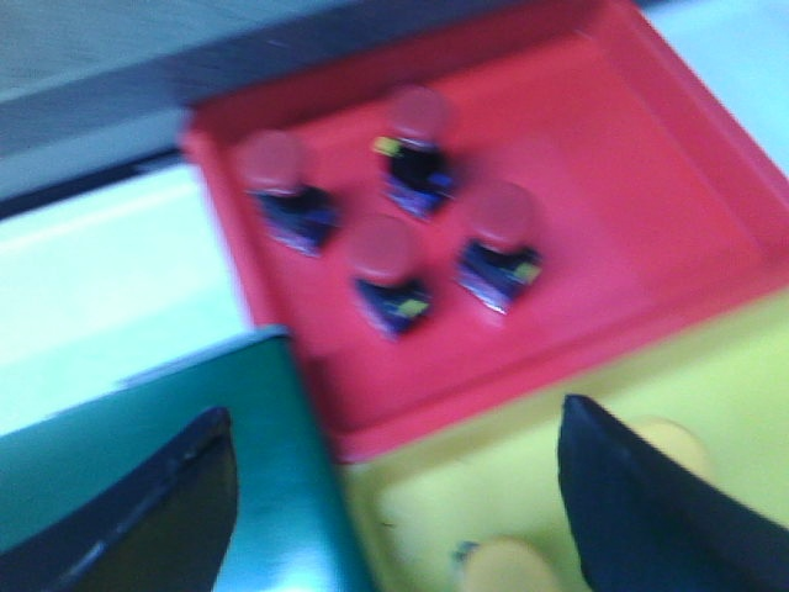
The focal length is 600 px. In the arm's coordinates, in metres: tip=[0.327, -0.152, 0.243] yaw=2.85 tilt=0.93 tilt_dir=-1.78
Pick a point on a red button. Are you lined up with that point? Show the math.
Red button: at (385, 246)
Going straight down, the gripper lands at: (452, 580)
Offset right in the picture ≈ -0.019 m
Offset up in the picture ≈ 0.142 m
Picture right, in the arm's axes = (cos(yaw), sin(yaw)) = (cos(2.85), sin(2.85)) = (-0.958, 0.287)
Picture up, in the arm's axes = (-sin(yaw), cos(yaw)) = (-0.287, -0.958)
Move = offset right × picture right + offset up × picture up = -0.019 × (-0.958, 0.287) + 0.142 × (-0.287, -0.958) = (-0.023, -0.141) m
Target = tip + move = (0.327, -0.152) + (-0.023, -0.141) = (0.304, -0.293) m
Distance to move = √((-0.023)² + (-0.141)²) = 0.143 m
Lined up (within 0.02 m)? 0.143 ≥ 0.02, so no
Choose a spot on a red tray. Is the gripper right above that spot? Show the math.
Red tray: at (580, 110)
Going straight down, the gripper lands at: (452, 580)
Offset right in the picture ≈ 0.115 m
Offset up in the picture ≈ 0.296 m
Picture right, in the arm's axes = (cos(yaw), sin(yaw)) = (cos(2.85), sin(2.85)) = (-0.958, 0.287)
Picture up, in the arm's axes = (-sin(yaw), cos(yaw)) = (-0.287, -0.958)
Move = offset right × picture right + offset up × picture up = 0.115 × (-0.958, 0.287) + 0.296 × (-0.287, -0.958) = (-0.195, -0.251) m
Target = tip + move = (0.327, -0.152) + (-0.195, -0.251) = (0.132, -0.403) m
Distance to move = √((-0.195)² + (-0.251)²) = 0.318 m
Lined up (within 0.02 m)? 0.318 ≥ 0.02, so no
